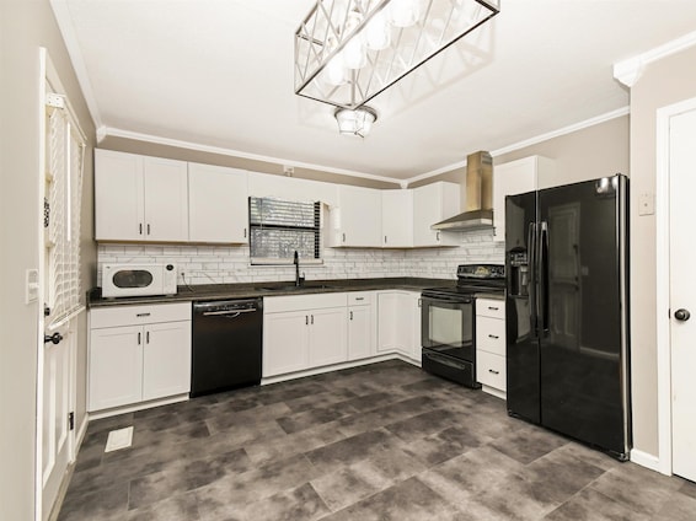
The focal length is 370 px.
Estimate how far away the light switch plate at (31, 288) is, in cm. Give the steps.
Edges: (31, 268), (31, 303)
Physical size ≈ 12.9 cm
Apparent size = 303 − 268 = 35 px
Distance from the camera = focal length × physical size ÷ apparent size = 370 × 12.9 ÷ 35 = 136.4 cm
